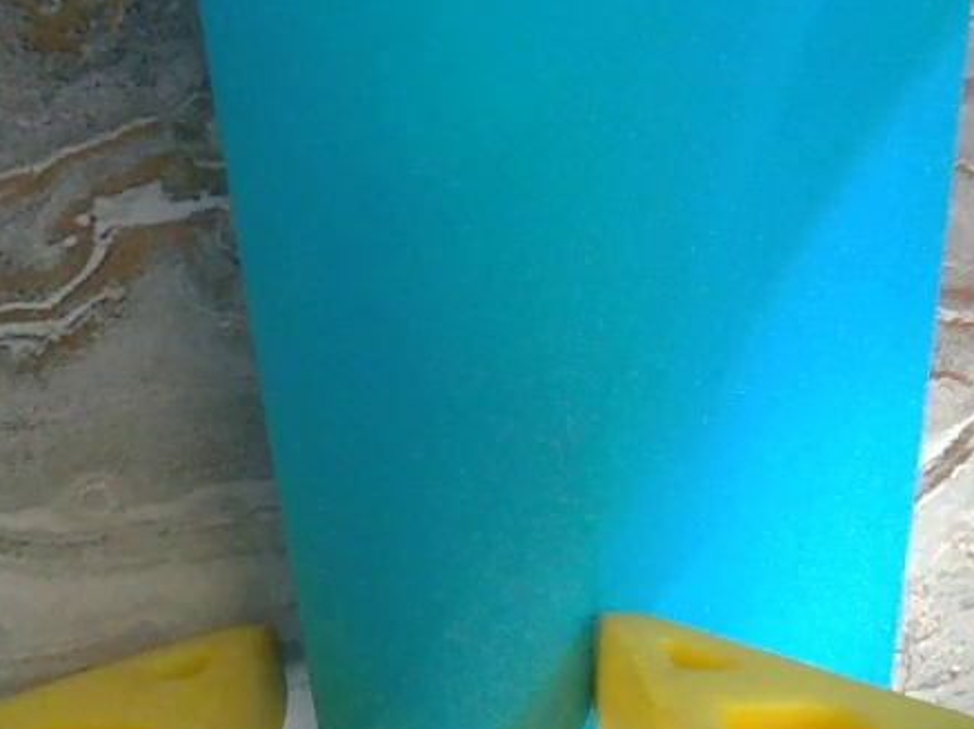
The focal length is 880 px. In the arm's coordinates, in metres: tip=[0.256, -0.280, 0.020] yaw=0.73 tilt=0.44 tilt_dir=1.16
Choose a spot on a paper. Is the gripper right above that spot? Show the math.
Paper: pixel (585, 247)
Going straight down, the gripper lands at: (420, 651)
Error right in the image ≈ 0.018 m
Error up in the image ≈ 0.044 m
Image right, in the arm's axes = (cos(yaw), sin(yaw)) = (cos(0.73), sin(0.73)) = (0.745, 0.667)
Image up, in the arm's axes = (-sin(yaw), cos(yaw)) = (-0.667, 0.745)
Move = error right × image right + error up × image up = 0.018 × (0.745, 0.667) + 0.044 × (-0.667, 0.745) = (-0.016, 0.045) m
Goal = tip + move = (0.256, -0.280) + (-0.016, 0.045) = (0.240, -0.235) m
Length of the move = √((-0.016)² + 0.045²) = 0.048 m
Lined up (within 0.02 m)? 0.048 ≥ 0.02, so no
